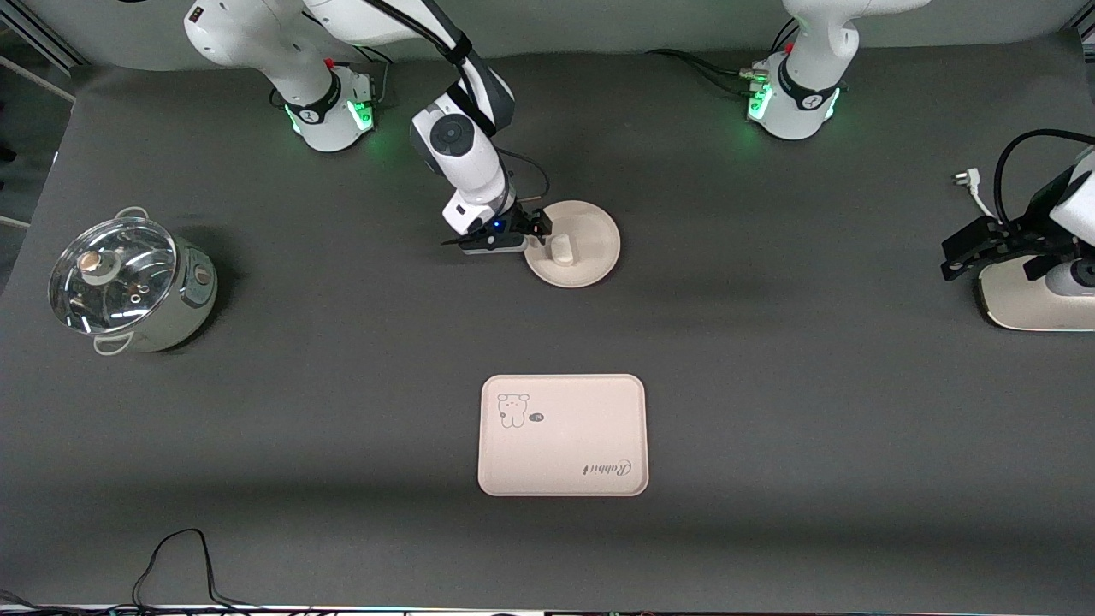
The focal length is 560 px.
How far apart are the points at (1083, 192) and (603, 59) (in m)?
1.056
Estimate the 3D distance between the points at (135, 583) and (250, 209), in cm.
74.6
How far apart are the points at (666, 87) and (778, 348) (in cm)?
64.8
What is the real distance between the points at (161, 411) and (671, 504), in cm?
97.8
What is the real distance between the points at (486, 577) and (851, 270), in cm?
90.1
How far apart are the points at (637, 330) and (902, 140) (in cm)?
73.5
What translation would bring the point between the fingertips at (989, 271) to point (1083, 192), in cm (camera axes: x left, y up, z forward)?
8.0, 4.8, -19.3
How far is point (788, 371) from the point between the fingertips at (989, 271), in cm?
45.2
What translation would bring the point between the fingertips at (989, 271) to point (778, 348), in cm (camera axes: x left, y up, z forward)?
5.7, -11.8, 43.6
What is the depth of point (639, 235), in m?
1.162
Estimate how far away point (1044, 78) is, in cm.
124.4
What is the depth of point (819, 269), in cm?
111.6
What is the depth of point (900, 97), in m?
1.255
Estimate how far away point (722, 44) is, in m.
1.320
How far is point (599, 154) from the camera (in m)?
1.223
